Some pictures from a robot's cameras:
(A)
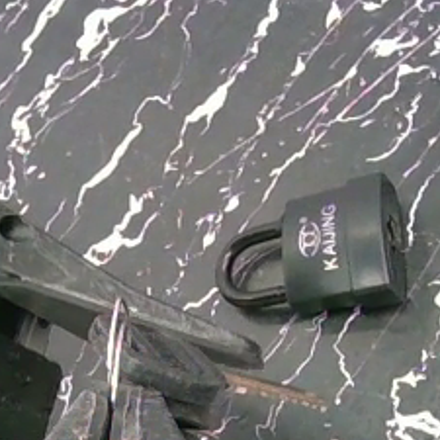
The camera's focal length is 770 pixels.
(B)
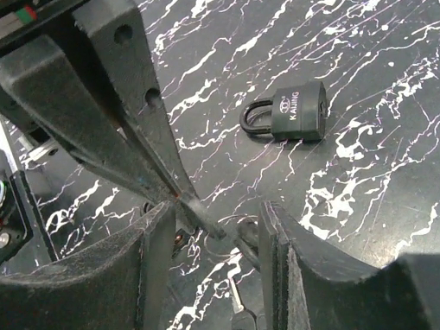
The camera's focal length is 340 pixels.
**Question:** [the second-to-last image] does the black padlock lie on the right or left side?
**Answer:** right

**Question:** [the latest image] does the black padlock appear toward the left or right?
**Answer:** right

